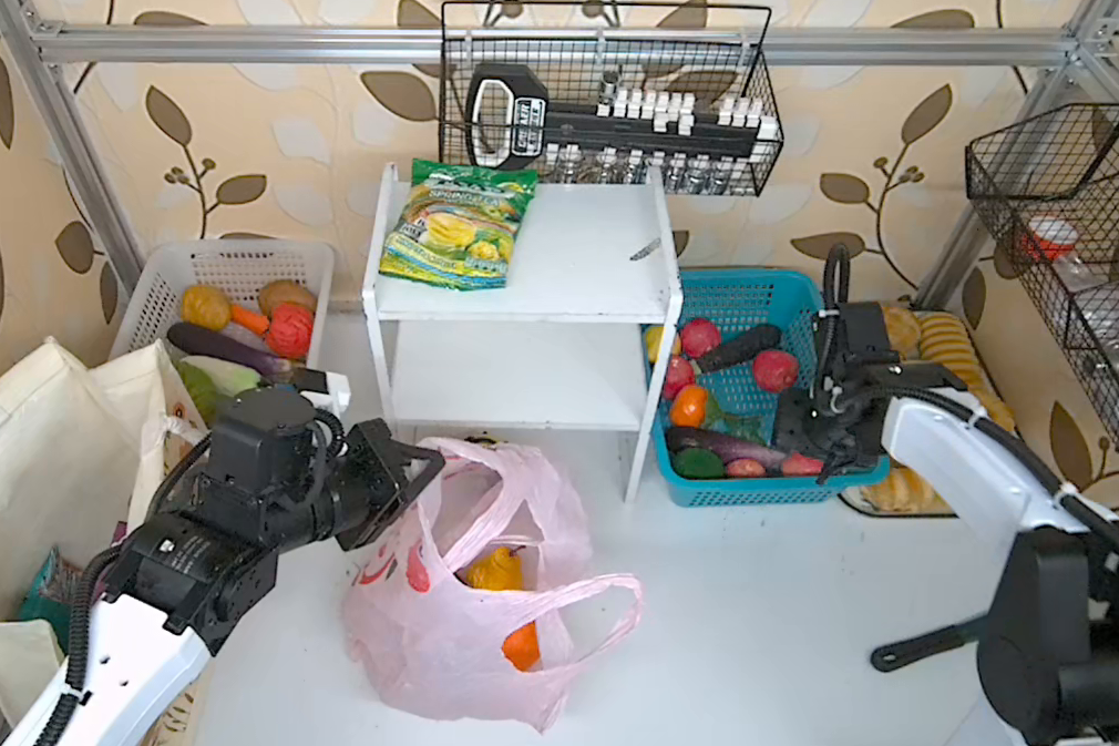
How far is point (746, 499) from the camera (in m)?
0.98
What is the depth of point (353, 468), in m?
0.63
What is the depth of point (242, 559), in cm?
50.8
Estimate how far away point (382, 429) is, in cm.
63.6
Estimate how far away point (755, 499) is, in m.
0.98
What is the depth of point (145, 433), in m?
0.75
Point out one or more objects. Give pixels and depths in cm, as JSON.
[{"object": "yellow pear fruit", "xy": [502, 570], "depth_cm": 88.0}, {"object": "pink plastic grocery bag", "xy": [481, 600], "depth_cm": 65.7}, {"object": "white plastic vegetable basket", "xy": [151, 312], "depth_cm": 111.5}, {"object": "small orange persimmon", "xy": [688, 406], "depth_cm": 104.5}, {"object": "brown potato", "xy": [212, 309], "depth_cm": 114.0}, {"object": "purple eggplant", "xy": [192, 339], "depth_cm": 113.6}]
